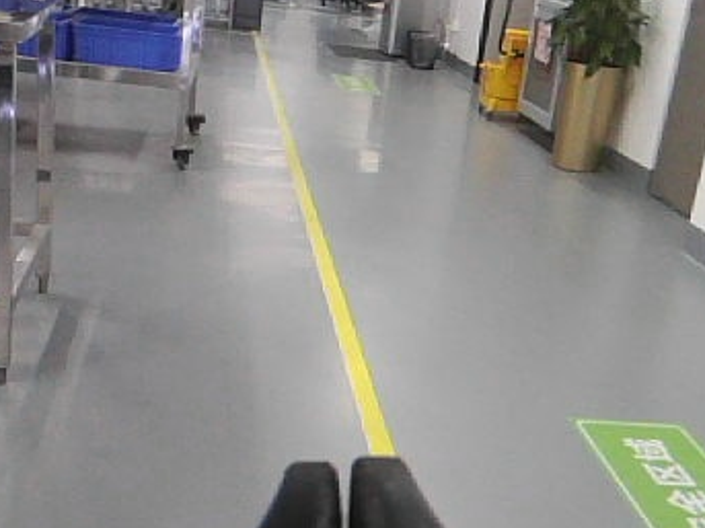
Range to the point at x=595, y=372 (m)?
2.74

Range to the point at x=426, y=395 (m)?
2.48

Range to the point at x=555, y=397 (m)?
2.54

Range to the point at x=87, y=329 (m)?
2.50

